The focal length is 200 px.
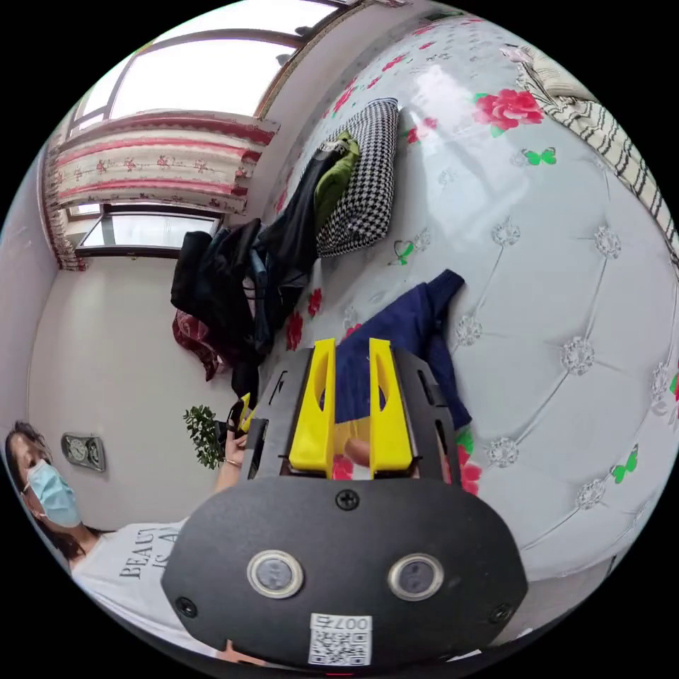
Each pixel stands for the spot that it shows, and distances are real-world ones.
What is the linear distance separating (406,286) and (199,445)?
74.59 inches

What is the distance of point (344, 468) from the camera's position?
0.453 m

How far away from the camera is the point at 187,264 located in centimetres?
56.0

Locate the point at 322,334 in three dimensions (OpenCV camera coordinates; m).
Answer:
(-0.058, -0.037, 0.641)

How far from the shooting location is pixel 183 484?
1.373m

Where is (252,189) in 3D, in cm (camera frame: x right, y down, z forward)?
(-92.3, -164.5, 160.8)

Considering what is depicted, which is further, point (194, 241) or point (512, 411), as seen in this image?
point (194, 241)

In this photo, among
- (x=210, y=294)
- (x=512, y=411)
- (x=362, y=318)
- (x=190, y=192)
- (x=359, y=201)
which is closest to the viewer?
(x=512, y=411)

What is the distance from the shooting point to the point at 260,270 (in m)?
0.648

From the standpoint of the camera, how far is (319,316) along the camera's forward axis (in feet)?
2.199

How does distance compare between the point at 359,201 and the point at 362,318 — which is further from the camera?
the point at 362,318

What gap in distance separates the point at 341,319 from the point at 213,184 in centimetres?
220.8

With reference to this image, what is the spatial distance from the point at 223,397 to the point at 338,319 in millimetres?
2018

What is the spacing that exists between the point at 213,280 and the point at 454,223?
740 mm

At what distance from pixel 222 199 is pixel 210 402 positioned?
7.150 feet

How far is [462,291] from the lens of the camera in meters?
0.269

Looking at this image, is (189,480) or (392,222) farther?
(189,480)

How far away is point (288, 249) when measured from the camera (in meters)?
0.538

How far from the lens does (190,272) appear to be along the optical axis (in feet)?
1.868

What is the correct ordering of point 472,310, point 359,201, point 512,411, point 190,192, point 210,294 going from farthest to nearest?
1. point 190,192
2. point 210,294
3. point 359,201
4. point 472,310
5. point 512,411

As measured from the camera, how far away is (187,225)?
1761 mm

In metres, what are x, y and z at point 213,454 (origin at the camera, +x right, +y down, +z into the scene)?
(-1.018, 0.877, 1.277)

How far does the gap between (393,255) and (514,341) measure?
29.8 cm
